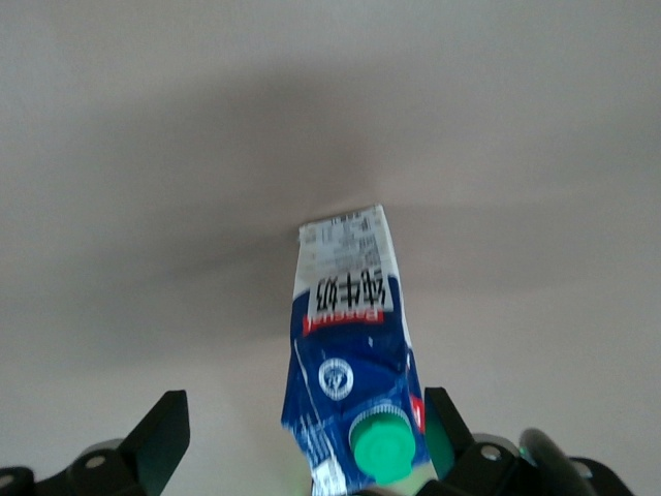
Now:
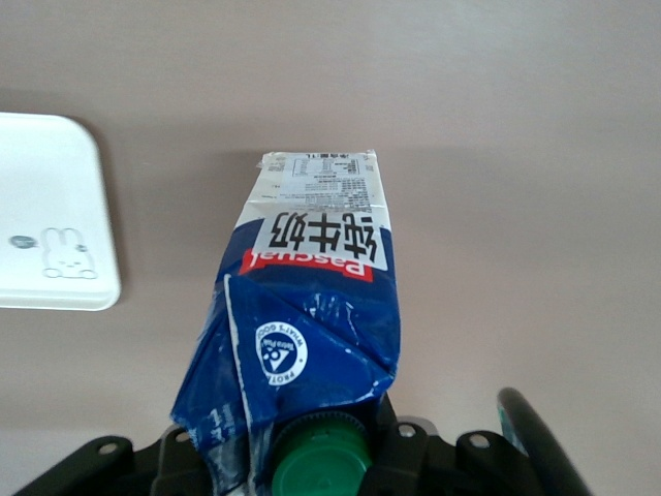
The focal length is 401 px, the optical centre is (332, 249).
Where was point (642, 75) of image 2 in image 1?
[434, 28]
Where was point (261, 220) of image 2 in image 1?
moved
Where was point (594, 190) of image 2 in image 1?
[427, 182]
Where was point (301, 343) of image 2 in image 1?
moved
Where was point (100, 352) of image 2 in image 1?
out of view
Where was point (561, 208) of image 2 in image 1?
[393, 211]
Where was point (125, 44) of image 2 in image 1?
out of view
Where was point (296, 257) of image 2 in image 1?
moved
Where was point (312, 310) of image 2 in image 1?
moved
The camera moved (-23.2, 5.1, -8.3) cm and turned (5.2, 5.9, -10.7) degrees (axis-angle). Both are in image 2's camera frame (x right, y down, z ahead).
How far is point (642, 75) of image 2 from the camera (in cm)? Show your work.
Same point in image 1: (434, 28)
Lens distortion: small
Without the rotation = (434, 28) rotated by (-5.2, -5.9, 10.7) degrees = (421, 95)
Disparity in x = 421 − 642 = -221 px
Pixels from centre = 421 − 332 = 89 px
Depth = (focal length × move right − pixels from centre × move ahead) ÷ disparity = (401 × (-23.2) − 89 × (-8.3)) ÷ (-221) = (-9303.2 − (-738.7)) ÷ (-221) = -8564.5 ÷ (-221) = 38.8 cm
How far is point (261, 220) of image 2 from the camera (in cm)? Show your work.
Same point in image 1: it moved, so can't triangulate
Depth ≈ 16.4 cm
